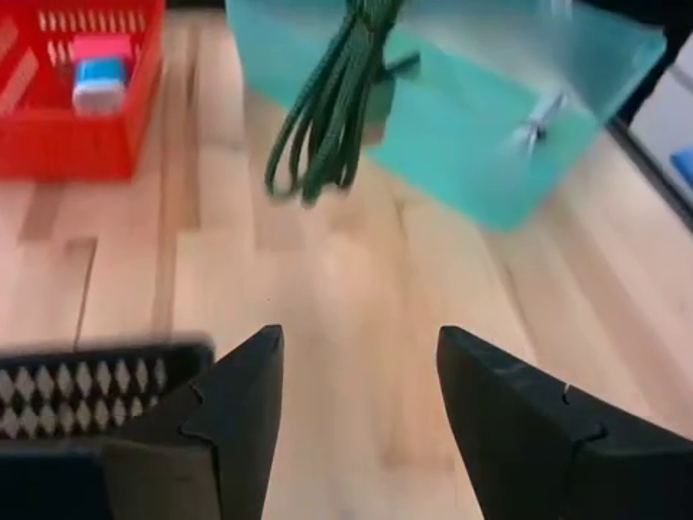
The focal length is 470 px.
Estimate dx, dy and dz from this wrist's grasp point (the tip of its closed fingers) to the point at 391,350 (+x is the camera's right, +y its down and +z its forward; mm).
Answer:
(18, 24, 120)

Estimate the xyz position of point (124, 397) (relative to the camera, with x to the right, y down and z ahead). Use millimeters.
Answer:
(-85, 53, 173)

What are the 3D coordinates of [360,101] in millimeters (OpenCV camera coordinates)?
(4, -45, 135)

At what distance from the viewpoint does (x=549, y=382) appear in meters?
0.077

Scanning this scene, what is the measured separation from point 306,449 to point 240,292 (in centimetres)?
8.7

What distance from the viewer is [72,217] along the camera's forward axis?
259 millimetres

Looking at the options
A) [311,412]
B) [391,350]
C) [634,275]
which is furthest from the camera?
[634,275]

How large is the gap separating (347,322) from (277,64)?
0.187 metres

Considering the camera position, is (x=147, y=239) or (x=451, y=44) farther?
(x=451, y=44)

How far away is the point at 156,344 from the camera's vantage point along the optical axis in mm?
159

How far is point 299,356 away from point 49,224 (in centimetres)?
16.3

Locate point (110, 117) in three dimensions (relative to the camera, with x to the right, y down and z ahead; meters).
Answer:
(-0.125, -0.075, 0.239)

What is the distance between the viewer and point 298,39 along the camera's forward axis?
28.8cm

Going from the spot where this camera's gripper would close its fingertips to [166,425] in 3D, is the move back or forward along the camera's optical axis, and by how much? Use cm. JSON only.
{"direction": "back", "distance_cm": 5.0}

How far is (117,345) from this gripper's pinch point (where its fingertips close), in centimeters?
9.7

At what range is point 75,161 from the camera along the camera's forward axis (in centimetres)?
26.1

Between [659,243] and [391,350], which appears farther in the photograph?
[659,243]

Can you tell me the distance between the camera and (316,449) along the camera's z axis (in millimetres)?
196

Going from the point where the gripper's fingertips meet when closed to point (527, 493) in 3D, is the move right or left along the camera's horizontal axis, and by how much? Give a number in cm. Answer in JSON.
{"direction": "right", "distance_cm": 2.3}

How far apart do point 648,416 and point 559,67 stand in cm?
27.0

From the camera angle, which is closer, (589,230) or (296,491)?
(296,491)

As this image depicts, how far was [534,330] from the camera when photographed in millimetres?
246

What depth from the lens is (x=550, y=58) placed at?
375mm

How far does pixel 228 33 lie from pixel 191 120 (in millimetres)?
124

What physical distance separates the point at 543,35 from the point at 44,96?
1.240ft

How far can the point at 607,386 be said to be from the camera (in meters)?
0.230

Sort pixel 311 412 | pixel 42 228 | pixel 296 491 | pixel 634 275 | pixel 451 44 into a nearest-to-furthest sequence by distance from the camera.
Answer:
1. pixel 296 491
2. pixel 311 412
3. pixel 42 228
4. pixel 634 275
5. pixel 451 44
